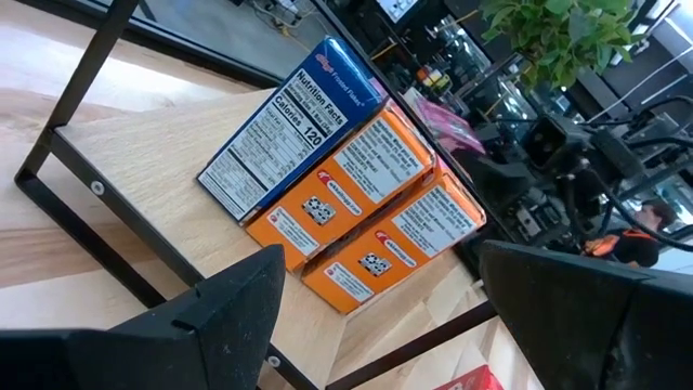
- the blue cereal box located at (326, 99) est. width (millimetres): 40
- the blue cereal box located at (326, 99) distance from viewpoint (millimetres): 171
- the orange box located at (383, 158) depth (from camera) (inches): 7.1
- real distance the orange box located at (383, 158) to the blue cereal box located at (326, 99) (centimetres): 4.1
